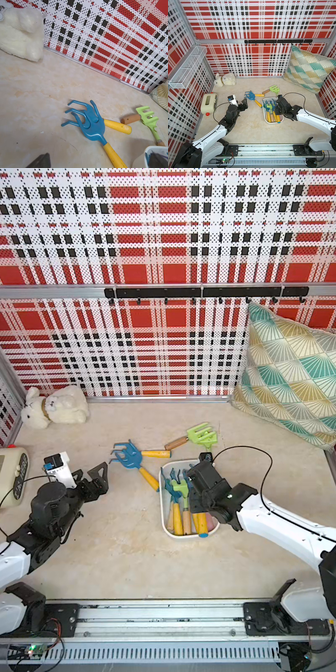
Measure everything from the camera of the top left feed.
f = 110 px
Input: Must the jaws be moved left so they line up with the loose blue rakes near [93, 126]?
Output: yes
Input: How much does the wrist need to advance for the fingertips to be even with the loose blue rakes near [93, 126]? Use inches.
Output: approximately 6.7 inches
